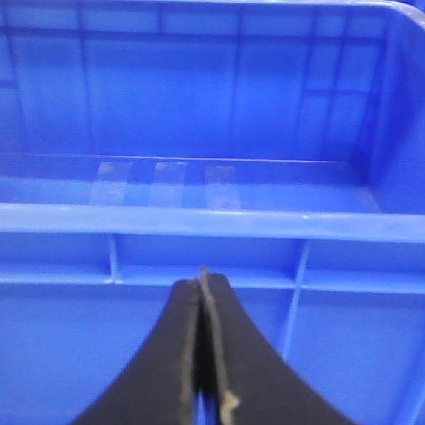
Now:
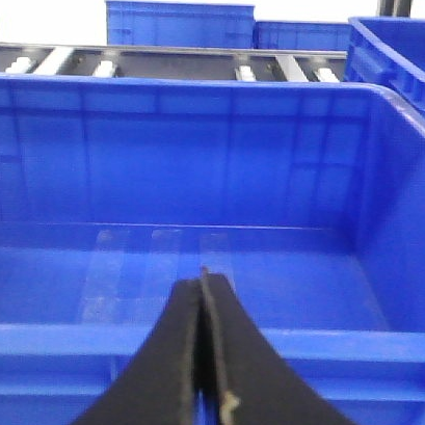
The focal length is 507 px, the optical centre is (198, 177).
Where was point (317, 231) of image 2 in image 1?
[328, 164]
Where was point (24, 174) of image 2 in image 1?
[20, 101]
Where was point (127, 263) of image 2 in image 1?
[129, 193]
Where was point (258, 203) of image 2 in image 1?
[266, 134]
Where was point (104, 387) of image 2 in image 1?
[104, 276]
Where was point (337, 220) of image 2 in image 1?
[349, 153]
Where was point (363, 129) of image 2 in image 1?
[380, 52]
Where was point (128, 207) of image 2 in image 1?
[130, 138]
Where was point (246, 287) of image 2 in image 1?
hidden
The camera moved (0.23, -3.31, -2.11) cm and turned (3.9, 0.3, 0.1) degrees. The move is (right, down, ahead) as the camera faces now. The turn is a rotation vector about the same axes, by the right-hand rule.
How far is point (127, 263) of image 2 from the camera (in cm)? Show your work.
In image 1: (129, 193)
Lens distortion: small
Without the rotation = (129, 193) rotated by (-3.9, -0.3, -0.1) degrees = (126, 228)
Disparity in y = 228 − 263 = -35 px
Pixels from centre = 228 − 177 = 51 px
Depth = (focal length × move down − pixels from centre × move ahead) / disparity = (507 × (-3.31) − 51 × (-2.11)) / (-35) = (-1678.17 − (-107.61)) / (-35) = -1570.56 / (-35) = 44.9 cm
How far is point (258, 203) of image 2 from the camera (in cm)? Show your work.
In image 1: (266, 134)
Lens distortion: small
Without the rotation = (266, 134) rotated by (-3.9, -0.3, -0.1) degrees = (263, 169)
Disparity in y = 169 − 203 = -34 px
Pixels from centre = 169 − 177 = -8 px
Depth = (focal length × move down − pixels from centre × move ahead) / disparity = (507 × (-3.31) − (-8) × (-2.11)) / (-34) = (-1678.17 − 16.88) / (-34) = -1695.05 / (-34) = 49.9 cm
